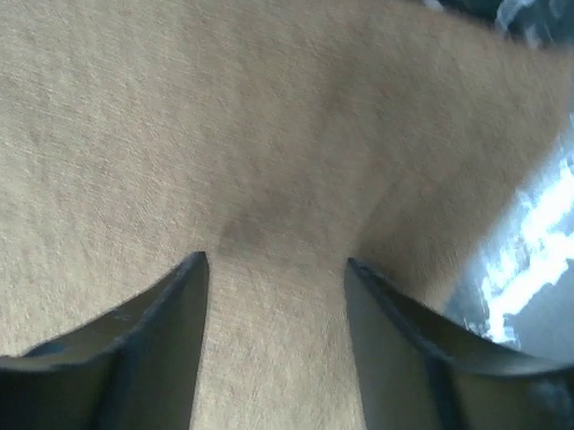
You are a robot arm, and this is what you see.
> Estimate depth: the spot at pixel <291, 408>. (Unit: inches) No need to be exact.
8
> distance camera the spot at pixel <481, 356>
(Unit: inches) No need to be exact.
3
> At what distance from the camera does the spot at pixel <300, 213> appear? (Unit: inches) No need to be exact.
6
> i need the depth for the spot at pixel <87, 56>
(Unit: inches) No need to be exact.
6
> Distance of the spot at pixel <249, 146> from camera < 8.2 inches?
Yes
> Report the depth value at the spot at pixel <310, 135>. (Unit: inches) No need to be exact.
6
